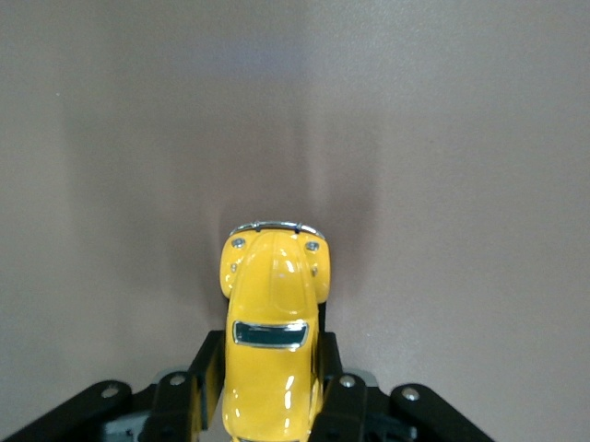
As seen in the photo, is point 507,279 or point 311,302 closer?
point 311,302

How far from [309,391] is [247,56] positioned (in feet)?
0.461

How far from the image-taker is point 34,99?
0.507 feet

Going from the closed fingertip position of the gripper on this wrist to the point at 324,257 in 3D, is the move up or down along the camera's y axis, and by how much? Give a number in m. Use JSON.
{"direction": "up", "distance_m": 0.045}

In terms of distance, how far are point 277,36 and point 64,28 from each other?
9.0 cm

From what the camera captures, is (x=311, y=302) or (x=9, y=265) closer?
(x=311, y=302)

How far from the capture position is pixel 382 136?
15.6 centimetres

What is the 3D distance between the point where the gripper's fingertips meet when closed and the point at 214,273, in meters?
0.046

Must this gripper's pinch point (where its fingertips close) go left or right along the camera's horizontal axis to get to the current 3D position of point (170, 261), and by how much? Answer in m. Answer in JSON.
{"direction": "left", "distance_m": 0.048}

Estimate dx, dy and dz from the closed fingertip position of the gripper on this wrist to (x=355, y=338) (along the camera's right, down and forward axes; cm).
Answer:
(3.9, -0.4, 0.8)

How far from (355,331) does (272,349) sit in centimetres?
5.1

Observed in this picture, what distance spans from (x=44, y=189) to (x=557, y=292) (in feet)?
0.795

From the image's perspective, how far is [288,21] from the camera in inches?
5.85

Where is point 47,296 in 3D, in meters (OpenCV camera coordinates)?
(-0.119, 0.036, 0.169)

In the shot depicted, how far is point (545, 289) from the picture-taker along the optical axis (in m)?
0.166

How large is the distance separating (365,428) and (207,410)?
56mm

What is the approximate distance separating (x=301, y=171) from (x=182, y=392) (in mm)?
97

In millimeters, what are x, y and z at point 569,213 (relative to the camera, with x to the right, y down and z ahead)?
(123, -4, 160)

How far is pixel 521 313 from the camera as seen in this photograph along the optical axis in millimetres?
168

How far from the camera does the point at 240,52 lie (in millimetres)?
151

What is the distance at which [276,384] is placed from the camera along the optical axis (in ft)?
0.446

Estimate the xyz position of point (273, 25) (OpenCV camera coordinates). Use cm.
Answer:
(-1.0, -8.3, 14.9)

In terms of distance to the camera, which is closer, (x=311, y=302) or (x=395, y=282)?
(x=311, y=302)

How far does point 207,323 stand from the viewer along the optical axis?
171 millimetres

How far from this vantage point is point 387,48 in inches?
5.90
